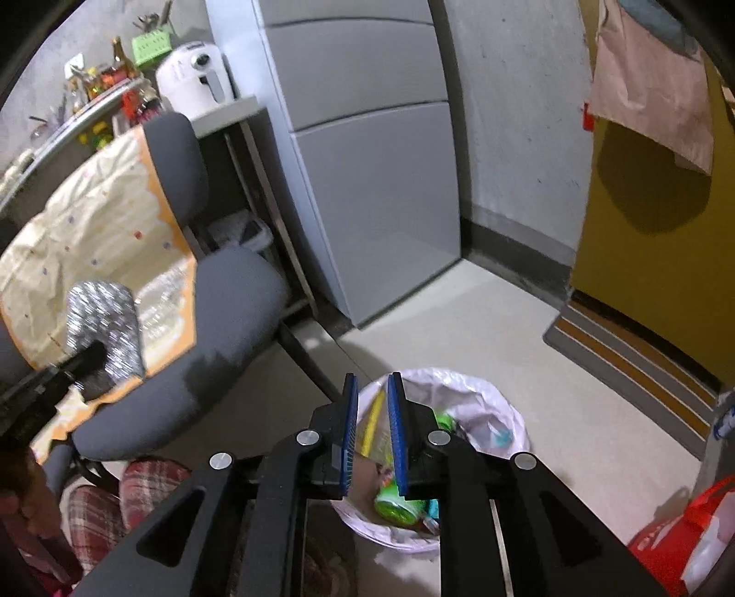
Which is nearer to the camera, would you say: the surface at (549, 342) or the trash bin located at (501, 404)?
the trash bin located at (501, 404)
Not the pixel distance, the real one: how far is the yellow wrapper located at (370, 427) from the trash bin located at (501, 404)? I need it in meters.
0.194 m
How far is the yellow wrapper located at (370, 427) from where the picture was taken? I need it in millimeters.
399 mm
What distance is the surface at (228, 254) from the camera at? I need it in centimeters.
45.8 cm
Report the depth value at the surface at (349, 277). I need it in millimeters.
785 mm
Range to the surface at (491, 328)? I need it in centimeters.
81.1 cm
